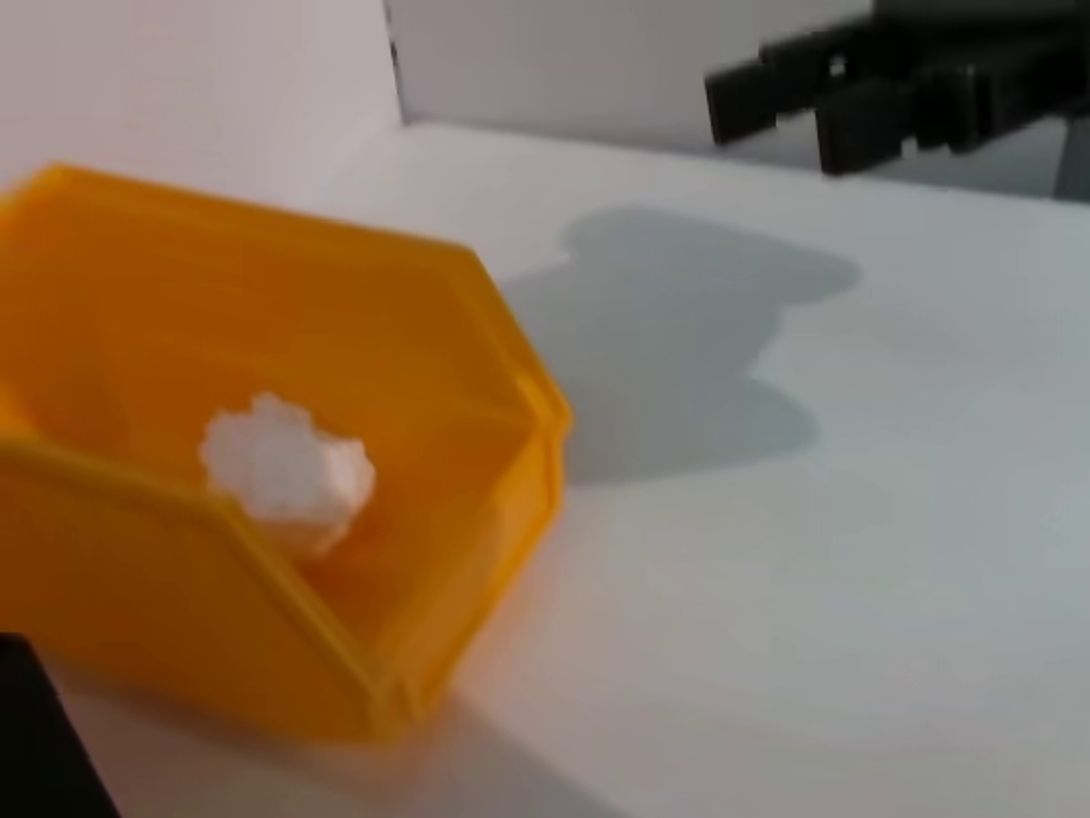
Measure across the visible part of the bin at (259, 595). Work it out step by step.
Real span ≈ 17.6 cm
Edge pixels: (208, 711), (308, 216)
Span in the image = √((308 - 208)² + (711 - 216)²) = 505 px
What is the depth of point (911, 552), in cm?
46.5
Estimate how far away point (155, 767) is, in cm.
40.2
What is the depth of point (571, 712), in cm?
41.3
